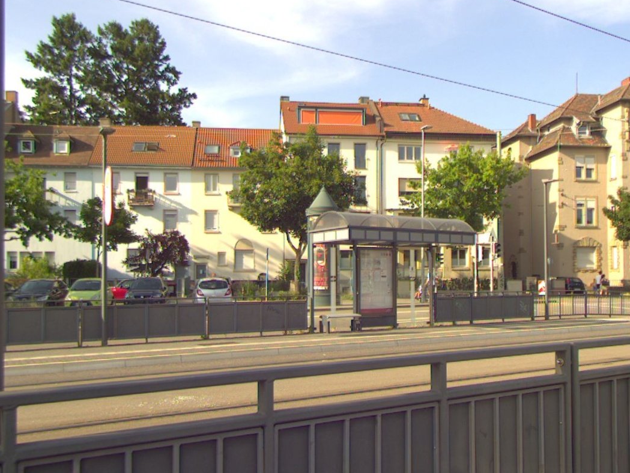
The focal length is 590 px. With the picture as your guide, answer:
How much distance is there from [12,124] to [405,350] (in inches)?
1927

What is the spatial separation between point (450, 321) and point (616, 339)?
1479cm

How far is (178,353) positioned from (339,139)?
4053 cm

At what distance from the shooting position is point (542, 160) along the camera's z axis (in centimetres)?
5420

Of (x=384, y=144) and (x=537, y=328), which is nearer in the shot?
(x=537, y=328)

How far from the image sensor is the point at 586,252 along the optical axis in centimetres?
5227

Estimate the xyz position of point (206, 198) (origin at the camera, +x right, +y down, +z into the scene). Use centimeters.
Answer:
(-883, -300, 4827)

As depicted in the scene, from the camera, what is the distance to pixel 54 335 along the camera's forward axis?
12.2m

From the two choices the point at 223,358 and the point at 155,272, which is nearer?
the point at 223,358

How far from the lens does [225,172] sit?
48619mm

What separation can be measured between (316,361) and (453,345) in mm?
3702

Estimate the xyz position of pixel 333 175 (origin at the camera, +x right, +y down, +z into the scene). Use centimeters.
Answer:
(110, -358, 3679)

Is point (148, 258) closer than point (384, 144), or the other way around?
point (148, 258)

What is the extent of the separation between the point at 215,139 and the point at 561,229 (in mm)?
30811

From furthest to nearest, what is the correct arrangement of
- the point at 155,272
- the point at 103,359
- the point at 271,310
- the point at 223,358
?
the point at 155,272 → the point at 271,310 → the point at 223,358 → the point at 103,359

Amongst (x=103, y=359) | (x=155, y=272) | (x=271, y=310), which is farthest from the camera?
(x=155, y=272)

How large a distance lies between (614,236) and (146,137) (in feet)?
133

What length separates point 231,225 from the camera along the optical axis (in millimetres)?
48401

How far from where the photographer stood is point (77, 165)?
47.1 meters

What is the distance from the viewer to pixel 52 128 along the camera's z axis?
5064cm

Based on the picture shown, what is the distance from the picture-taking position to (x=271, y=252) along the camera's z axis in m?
48.7

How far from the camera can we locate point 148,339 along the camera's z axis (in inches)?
497

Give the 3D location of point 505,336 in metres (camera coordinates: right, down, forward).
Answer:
(4.63, 2.34, 14.33)
